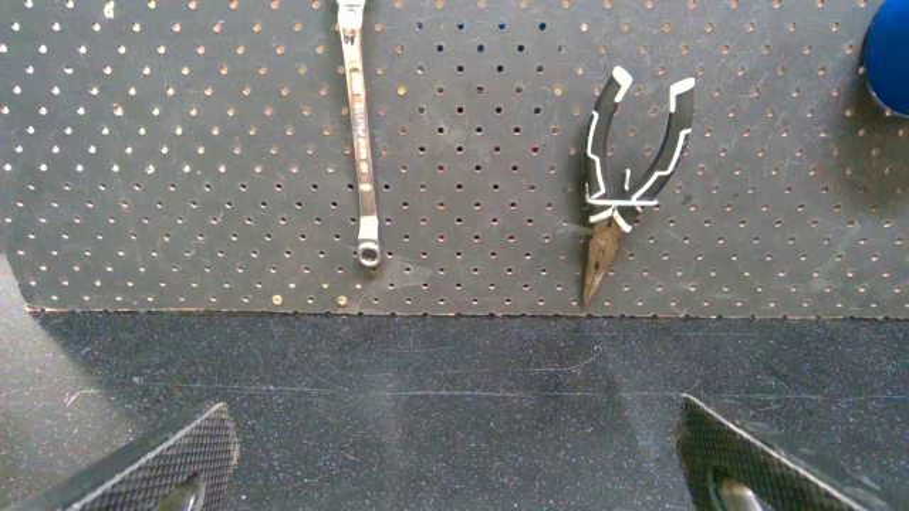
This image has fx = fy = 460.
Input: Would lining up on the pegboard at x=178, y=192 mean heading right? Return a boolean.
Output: False
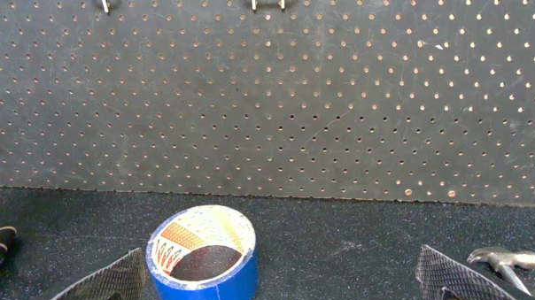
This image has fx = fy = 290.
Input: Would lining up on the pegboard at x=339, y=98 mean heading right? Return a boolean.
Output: True
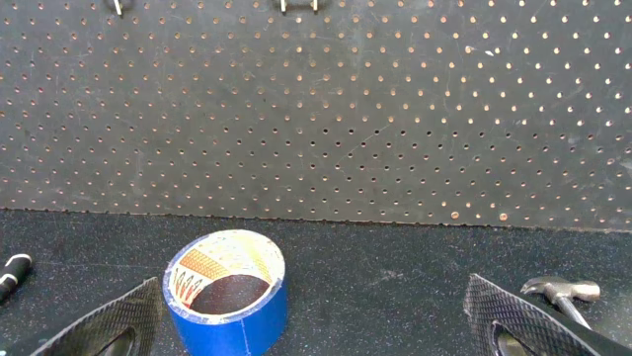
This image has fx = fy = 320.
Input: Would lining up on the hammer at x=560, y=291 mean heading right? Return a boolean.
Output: True
